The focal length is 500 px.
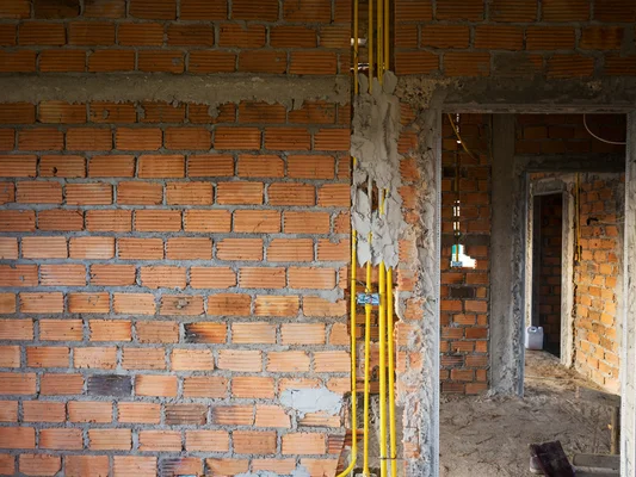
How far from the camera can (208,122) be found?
6.70ft

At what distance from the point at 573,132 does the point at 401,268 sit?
2.53 metres

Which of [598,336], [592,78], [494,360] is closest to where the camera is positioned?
[592,78]

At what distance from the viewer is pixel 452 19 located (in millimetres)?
2021

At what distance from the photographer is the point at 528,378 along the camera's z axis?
15.3 ft

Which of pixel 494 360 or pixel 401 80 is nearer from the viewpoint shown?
pixel 401 80

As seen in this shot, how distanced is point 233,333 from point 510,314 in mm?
2551

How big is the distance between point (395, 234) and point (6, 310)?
64.1 inches

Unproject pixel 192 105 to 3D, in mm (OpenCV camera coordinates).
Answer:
(-505, -536, 2037)

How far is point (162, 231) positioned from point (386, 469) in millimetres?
1329

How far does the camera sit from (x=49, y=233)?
2.07 metres

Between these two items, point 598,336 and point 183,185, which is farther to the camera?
point 598,336

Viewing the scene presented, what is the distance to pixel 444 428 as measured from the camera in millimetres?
3224

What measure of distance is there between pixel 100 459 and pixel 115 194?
1089 mm

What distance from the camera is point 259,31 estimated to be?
2.03m

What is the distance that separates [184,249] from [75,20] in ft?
3.37

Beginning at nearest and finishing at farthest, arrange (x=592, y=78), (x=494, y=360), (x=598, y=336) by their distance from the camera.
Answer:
1. (x=592, y=78)
2. (x=494, y=360)
3. (x=598, y=336)

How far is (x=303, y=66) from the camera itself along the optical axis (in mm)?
2028

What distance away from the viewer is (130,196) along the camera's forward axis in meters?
2.06

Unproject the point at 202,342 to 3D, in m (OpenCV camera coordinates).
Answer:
(-0.47, 0.43, 2.07)

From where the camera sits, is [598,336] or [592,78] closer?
[592,78]

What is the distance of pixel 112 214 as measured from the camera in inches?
81.2

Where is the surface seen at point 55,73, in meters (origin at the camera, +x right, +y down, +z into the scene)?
(-1.06, -0.67, 2.05)
